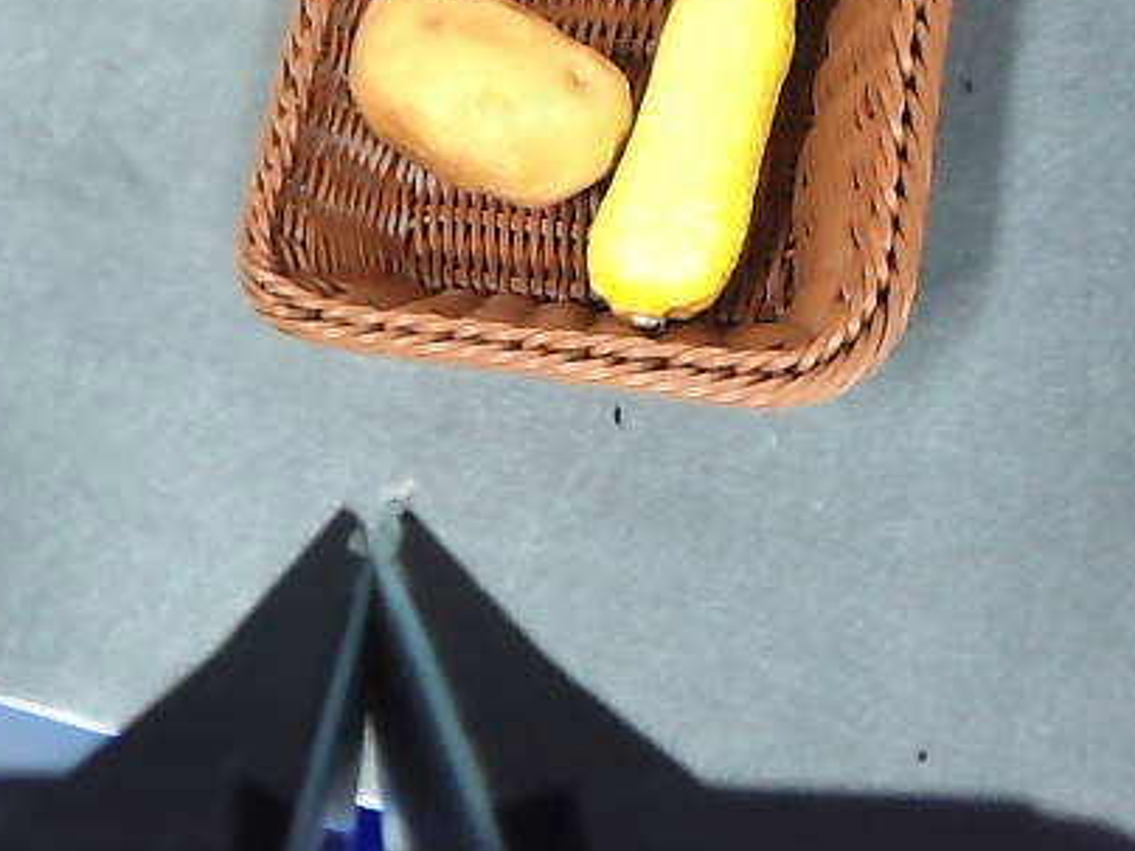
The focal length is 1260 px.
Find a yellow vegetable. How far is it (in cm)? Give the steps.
Location: (664, 245)
Edges: (644, 98), (766, 142)
Apparent size = √((766 − 644)² + (142 − 98)²) = 130 px
Actual size ≈ 3.7 cm
Depth = focal length × actual size ÷ apparent size = 1260 × 3.7 ÷ 130 = 35.9 cm
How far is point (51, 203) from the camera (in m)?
0.495
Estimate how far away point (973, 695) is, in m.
0.345
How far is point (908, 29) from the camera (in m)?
0.342
